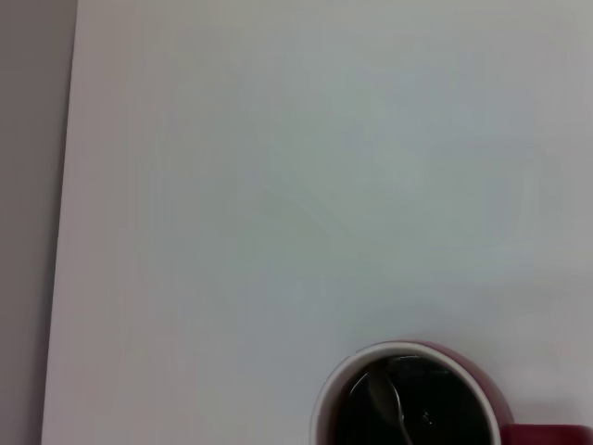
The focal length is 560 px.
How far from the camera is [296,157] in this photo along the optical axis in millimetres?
389

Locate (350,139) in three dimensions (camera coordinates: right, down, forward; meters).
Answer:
(0.041, -0.058, 0.380)

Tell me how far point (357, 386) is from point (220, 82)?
25.5cm

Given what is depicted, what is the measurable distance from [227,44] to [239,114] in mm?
66

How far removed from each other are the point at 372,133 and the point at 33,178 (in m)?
0.259

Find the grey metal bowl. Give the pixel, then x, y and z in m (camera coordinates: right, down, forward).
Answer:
(382, 397), at (0.046, 0.087, 0.286)

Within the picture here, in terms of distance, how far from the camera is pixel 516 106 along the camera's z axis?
35.0 cm

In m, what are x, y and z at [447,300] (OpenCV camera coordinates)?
(0.090, 0.044, 0.327)

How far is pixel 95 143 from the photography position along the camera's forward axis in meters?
0.453

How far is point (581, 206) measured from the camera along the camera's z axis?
320mm

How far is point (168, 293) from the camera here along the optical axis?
0.388m

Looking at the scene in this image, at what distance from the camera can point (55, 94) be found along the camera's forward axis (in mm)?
471

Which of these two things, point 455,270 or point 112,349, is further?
point 112,349

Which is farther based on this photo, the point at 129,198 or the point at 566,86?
the point at 129,198

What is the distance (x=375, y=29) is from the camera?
1.318 feet

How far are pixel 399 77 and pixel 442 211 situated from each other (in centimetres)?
10.1

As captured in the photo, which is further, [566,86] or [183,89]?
[183,89]

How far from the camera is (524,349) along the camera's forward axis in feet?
1.003
